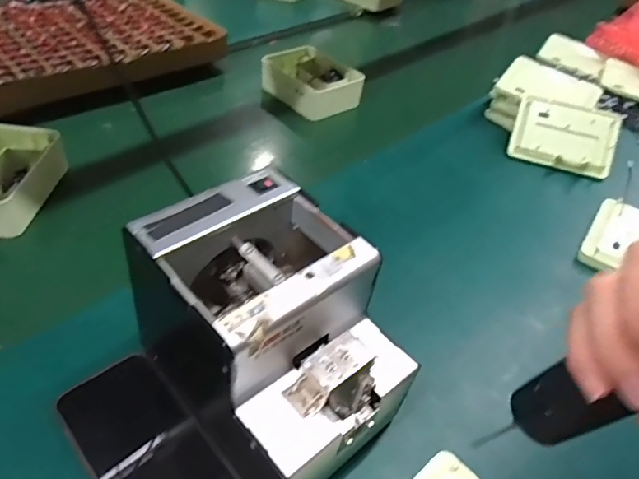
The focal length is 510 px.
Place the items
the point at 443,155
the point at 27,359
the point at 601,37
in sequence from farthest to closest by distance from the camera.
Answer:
1. the point at 601,37
2. the point at 443,155
3. the point at 27,359

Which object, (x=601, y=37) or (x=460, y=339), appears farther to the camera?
(x=601, y=37)

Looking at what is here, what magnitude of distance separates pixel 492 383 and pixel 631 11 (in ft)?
2.861

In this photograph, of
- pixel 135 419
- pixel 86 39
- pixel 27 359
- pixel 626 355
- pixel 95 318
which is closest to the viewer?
pixel 626 355

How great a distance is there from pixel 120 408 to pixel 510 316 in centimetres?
36.8

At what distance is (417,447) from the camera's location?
1.298ft

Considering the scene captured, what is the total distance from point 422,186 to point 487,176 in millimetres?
108

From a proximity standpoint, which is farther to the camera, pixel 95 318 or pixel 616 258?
pixel 616 258

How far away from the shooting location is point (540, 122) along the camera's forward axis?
72.1 centimetres

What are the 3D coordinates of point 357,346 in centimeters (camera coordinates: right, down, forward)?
(2.5, 7.1, 34.0)

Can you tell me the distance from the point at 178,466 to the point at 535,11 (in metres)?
1.617

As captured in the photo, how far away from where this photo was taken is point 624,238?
0.591 metres

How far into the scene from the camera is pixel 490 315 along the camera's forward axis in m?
0.508

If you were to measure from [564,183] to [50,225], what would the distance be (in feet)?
2.152

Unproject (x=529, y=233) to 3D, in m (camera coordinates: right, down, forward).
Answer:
(0.246, -0.007, 0.604)

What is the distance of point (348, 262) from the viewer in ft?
1.082

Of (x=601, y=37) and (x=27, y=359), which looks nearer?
(x=27, y=359)

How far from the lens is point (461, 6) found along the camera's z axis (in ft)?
4.439

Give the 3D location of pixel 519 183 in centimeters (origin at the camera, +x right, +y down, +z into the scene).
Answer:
(26.7, -7.6, 68.9)

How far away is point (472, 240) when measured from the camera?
58.2 centimetres

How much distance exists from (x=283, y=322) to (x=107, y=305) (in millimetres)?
273

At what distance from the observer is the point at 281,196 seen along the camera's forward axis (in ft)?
1.229

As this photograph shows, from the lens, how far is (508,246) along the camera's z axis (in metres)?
0.584
